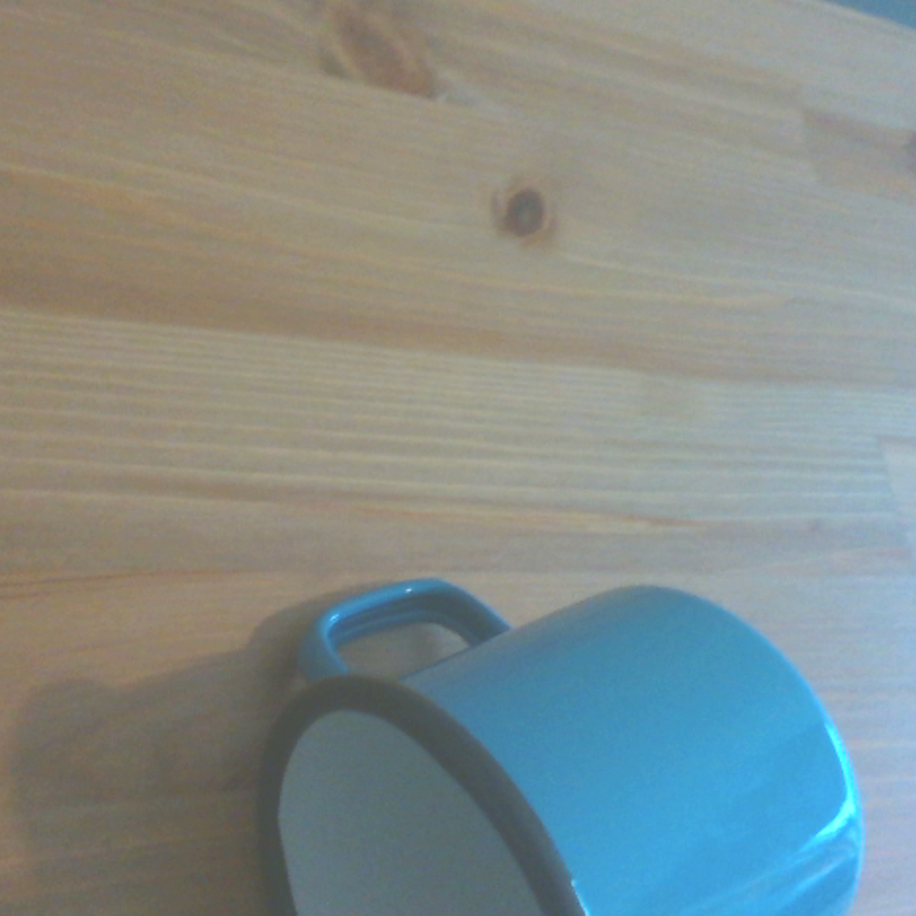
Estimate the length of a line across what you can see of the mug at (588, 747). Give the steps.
Physical size ≈ 10.7 cm
Opposite edges: (267, 747), (844, 747)
Apparent size = 844 − 267 = 577 px
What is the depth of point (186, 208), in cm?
28.8
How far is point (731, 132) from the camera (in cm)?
40.0
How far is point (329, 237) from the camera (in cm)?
30.5
